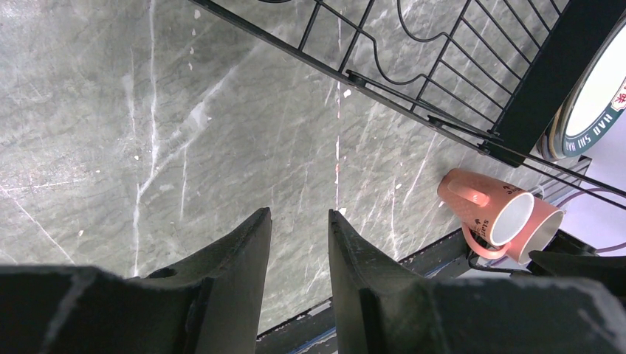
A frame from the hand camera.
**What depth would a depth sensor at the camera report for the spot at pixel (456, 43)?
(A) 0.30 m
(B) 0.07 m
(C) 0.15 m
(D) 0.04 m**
A

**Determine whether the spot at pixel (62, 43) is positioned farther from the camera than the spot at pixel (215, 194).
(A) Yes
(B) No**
B

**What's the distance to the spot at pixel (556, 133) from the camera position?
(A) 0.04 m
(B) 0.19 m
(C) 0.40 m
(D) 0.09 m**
C

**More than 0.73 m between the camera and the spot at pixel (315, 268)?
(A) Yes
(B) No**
B

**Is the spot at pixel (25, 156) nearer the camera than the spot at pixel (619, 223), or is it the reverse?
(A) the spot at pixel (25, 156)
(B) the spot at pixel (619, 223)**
A

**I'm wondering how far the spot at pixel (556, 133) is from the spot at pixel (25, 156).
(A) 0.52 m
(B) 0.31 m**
A

